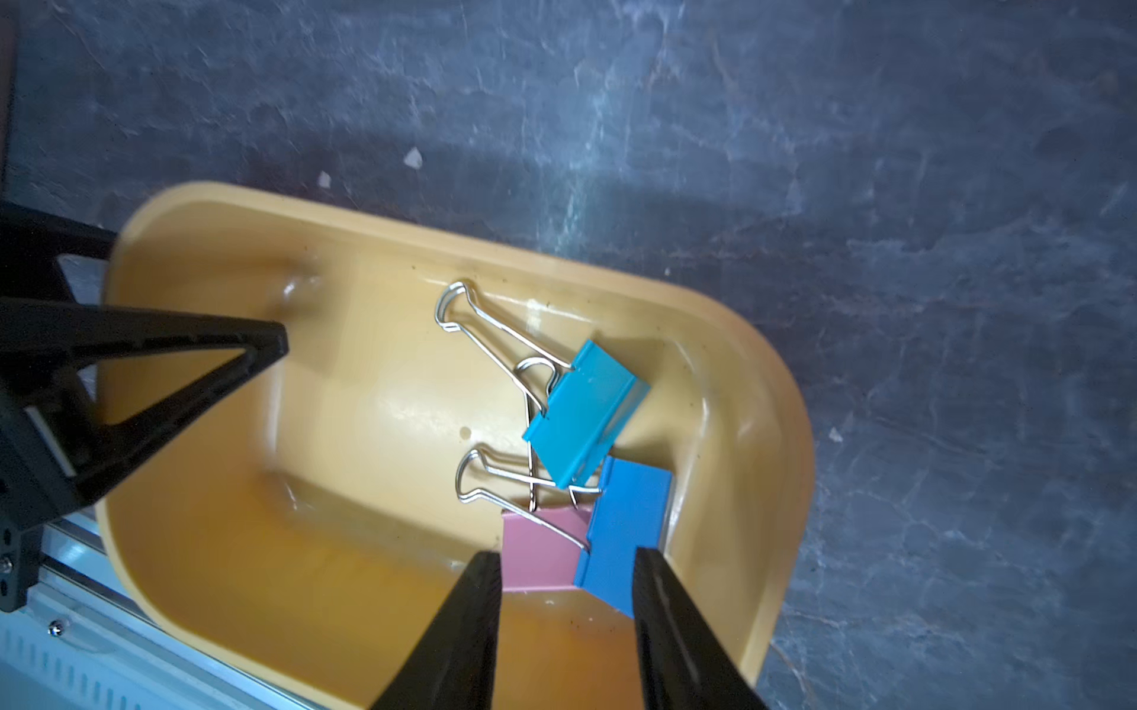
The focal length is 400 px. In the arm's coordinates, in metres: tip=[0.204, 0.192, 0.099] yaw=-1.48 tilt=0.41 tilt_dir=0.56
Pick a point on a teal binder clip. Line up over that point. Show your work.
Teal binder clip: pixel (585, 411)
Where the gripper would land: (598, 459)
Error right in the image ≈ -0.005 m
Error up in the image ≈ 0.020 m
Image right, in the arm's axes = (cos(yaw), sin(yaw)) = (cos(-1.48), sin(-1.48)) = (0.091, -0.996)
Image up, in the arm's axes = (-sin(yaw), cos(yaw)) = (0.996, 0.091)
Move = error right × image right + error up × image up = -0.005 × (0.091, -0.996) + 0.020 × (0.996, 0.091) = (0.019, 0.007) m
Goal = tip + move = (0.204, 0.192) + (0.019, 0.007) = (0.223, 0.199) m
Length of the move = √(0.019² + 0.007²) = 0.02025 m
Already lined up (within 0.02 m)? 0.02025 ≥ 0.02, so no
